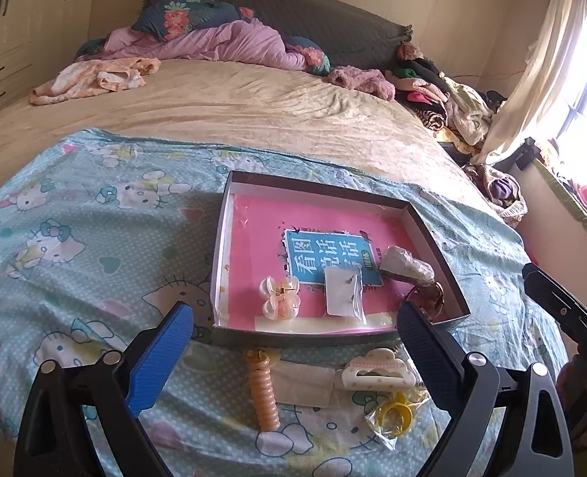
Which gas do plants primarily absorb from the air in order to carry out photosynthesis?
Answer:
Plants primarily absorb carbon dioxide for photosynthesis.
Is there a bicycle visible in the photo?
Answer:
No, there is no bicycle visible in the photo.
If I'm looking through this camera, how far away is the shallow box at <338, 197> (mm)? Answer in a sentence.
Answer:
The shallow box at <338, 197> sits about 389 mm away.
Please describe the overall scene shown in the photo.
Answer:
The photo shows a bed in a room, with a light blue patterned cloth spread over part of it. Small accessories lie in and in front of an open container with a pink interior, and black gripper fingers with blue pads are visible nearby. Bedding and piles of clothing can be seen in the background, with bright light coming from the right.
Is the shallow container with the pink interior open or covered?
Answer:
The container is open at the top.
